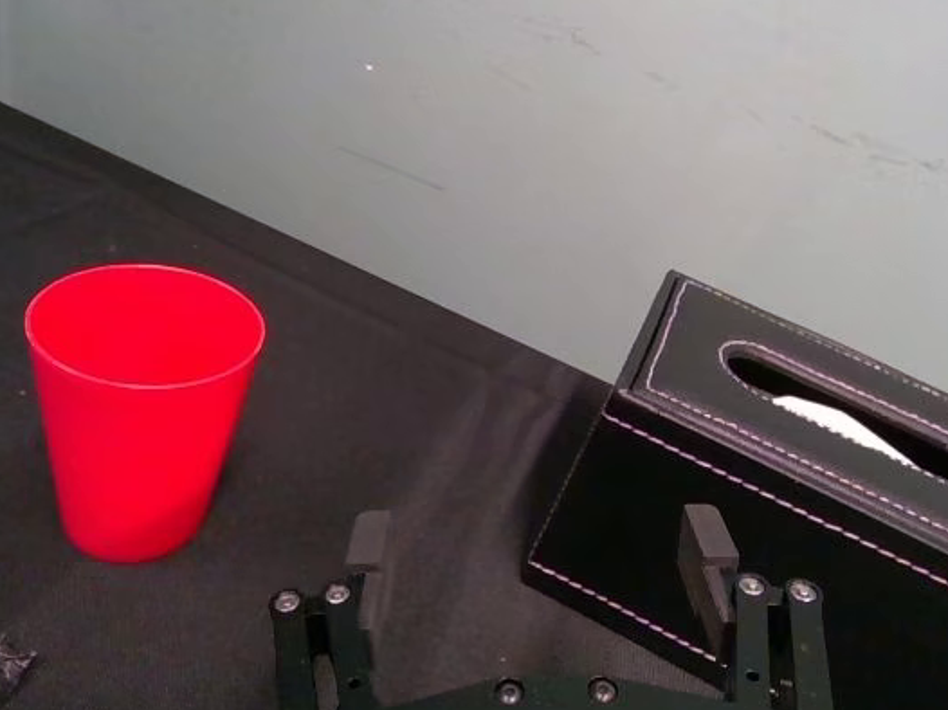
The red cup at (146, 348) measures 55 millimeters across.
